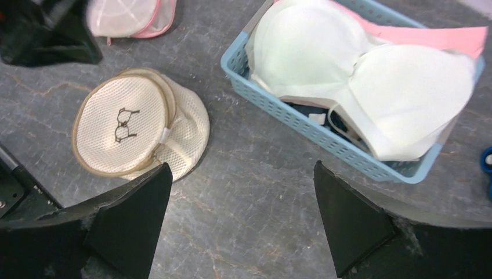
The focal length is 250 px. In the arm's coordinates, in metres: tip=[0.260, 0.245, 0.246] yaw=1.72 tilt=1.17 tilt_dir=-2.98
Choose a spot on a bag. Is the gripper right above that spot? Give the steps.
Bag: pixel (123, 18)
Spot straight below the gripper: (249, 196)
Gap right in the image ≈ -0.211 m
Gap up in the image ≈ 0.292 m
Image right, in the arm's axes = (cos(yaw), sin(yaw)) = (cos(1.72), sin(1.72)) = (-0.149, 0.989)
Image up, in the arm's axes = (-sin(yaw), cos(yaw)) = (-0.989, -0.149)
Move = gap right · image right + gap up · image up = -0.211 · (-0.149, 0.989) + 0.292 · (-0.989, -0.149) = (-0.257, -0.252) m
Target = tip + move = (0.260, 0.245) + (-0.257, -0.252) = (0.003, -0.007) m
Length of the move = √((-0.257)² + (-0.252)²) = 0.360 m
Lined up (within 0.02 m)? 0.360 ≥ 0.02, so no
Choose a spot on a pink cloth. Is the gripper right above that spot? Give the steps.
Pink cloth: pixel (462, 39)
Spot straight below the gripper: (249, 196)
Gap right in the image ≈ 0.267 m
Gap up in the image ≈ 0.179 m
Image right, in the arm's axes = (cos(yaw), sin(yaw)) = (cos(1.72), sin(1.72)) = (-0.149, 0.989)
Image up, in the arm's axes = (-sin(yaw), cos(yaw)) = (-0.989, -0.149)
Move = gap right · image right + gap up · image up = 0.267 · (-0.149, 0.989) + 0.179 · (-0.989, -0.149) = (-0.217, 0.237) m
Target = tip + move = (0.260, 0.245) + (-0.217, 0.237) = (0.043, 0.482) m
Length of the move = √((-0.217)² + 0.237²) = 0.321 m
Lined up (within 0.02 m)? 0.321 ≥ 0.02, so no
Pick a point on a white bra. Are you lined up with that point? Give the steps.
White bra: pixel (395, 87)
Spot straight below the gripper: (249, 196)
Gap right in the image ≈ 0.183 m
Gap up in the image ≈ 0.123 m
Image right, in the arm's axes = (cos(yaw), sin(yaw)) = (cos(1.72), sin(1.72)) = (-0.149, 0.989)
Image up, in the arm's axes = (-sin(yaw), cos(yaw)) = (-0.989, -0.149)
Move = gap right · image right + gap up · image up = 0.183 · (-0.149, 0.989) + 0.123 · (-0.989, -0.149) = (-0.149, 0.163) m
Target = tip + move = (0.260, 0.245) + (-0.149, 0.163) = (0.111, 0.408) m
Length of the move = √((-0.149)² + 0.163²) = 0.221 m
Lined up (within 0.02 m)? 0.221 ≥ 0.02, so no
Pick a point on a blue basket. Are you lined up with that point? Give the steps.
Blue basket: pixel (414, 174)
Spot straight below the gripper: (249, 196)
Gap right in the image ≈ 0.198 m
Gap up in the image ≈ 0.018 m
Image right, in the arm's axes = (cos(yaw), sin(yaw)) = (cos(1.72), sin(1.72)) = (-0.149, 0.989)
Image up, in the arm's axes = (-sin(yaw), cos(yaw)) = (-0.989, -0.149)
Move = gap right · image right + gap up · image up = 0.198 · (-0.149, 0.989) + 0.018 · (-0.989, -0.149) = (-0.047, 0.193) m
Target = tip + move = (0.260, 0.245) + (-0.047, 0.193) = (0.213, 0.438) m
Length of the move = √((-0.047)² + 0.193²) = 0.199 m
Lined up (within 0.02 m)? 0.199 ≥ 0.02, so no
